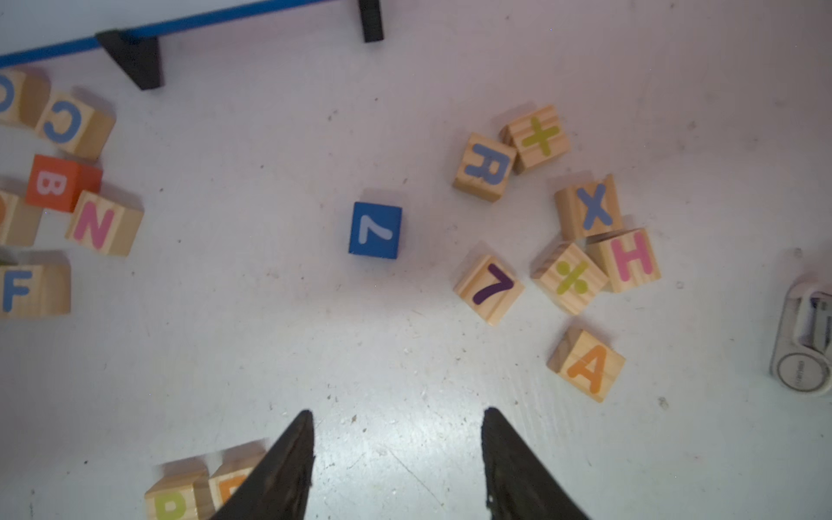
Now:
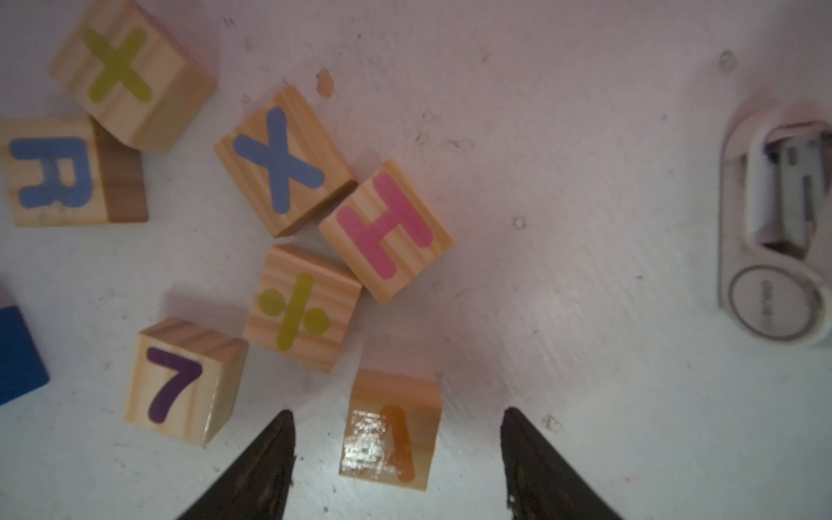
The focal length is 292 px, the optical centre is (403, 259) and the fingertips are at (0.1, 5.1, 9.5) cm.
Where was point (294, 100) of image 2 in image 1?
[610, 184]
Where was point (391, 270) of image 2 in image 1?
[627, 278]
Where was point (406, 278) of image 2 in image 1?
[632, 285]
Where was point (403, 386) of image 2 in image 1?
[607, 340]
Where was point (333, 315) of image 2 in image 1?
[590, 287]
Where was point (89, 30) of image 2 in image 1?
[535, 118]
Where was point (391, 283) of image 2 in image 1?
[625, 284]
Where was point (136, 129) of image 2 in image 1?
[534, 164]
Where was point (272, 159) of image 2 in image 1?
[592, 204]
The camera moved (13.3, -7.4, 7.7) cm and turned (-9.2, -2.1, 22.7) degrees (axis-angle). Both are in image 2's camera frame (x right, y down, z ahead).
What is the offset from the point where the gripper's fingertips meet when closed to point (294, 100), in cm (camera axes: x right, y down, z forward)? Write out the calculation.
Match in image 1: (610, 184)
Lens distortion: small
Without the rotation = (610, 184) rotated by (9.2, 2.1, -22.7) degrees = (584, 43)
Parallax in x = 584 − 294 = 290 px
Pixels from centre = 584 − 403 = 181 px
Depth = (focal length × move right − pixels from centre × move ahead) / parallax = (292 × 13.3 − 181 × 7.7) / 290 = (3883.6 − 1393.7) / 290 = 2489.9 / 290 = 8.6 cm
Right of the camera ≈ -3.2 cm
Down from the camera ≈ -4.4 cm
From the fingertips = (right, down, depth) − fingertips = (-3.2, -4.4, 8.6) − (0.1, 5.1, 9.5) = (-3.3, -9.5, -0.9) cm
Between the fingers? no
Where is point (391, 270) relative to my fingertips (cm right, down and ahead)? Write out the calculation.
Match in image 1: (627, 278)
Lens distortion: small
Without the rotation = (627, 278) rotated by (9.2, 2.1, -22.7) degrees = (631, 137)
Parallax in x = 631 − 391 = 240 px
Pixels from centre = 631 − 403 = 228 px
Depth = (focal length × move right − pixels from centre × move ahead) / parallax = (292 × 13.3 − 228 × 7.7) / 240 = (3883.6 − 1755.6) / 240 = 2128 / 240 = 8.9 cm
Right of the camera = (x − centre x) × depth / focal length = (391 − 403) × 8.9 / 292 = -0.4 cm
Down from the camera = (y − centre y) × depth / focal length = (270 − 259) × 8.9 / 292 = 0.3 cm
From the fingertips = (right, down, depth) − fingertips = (-0.4, 0.3, 8.9) − (0.1, 5.1, 9.5) = (-0.5, -4.8, -0.6) cm
Between the fingers? no
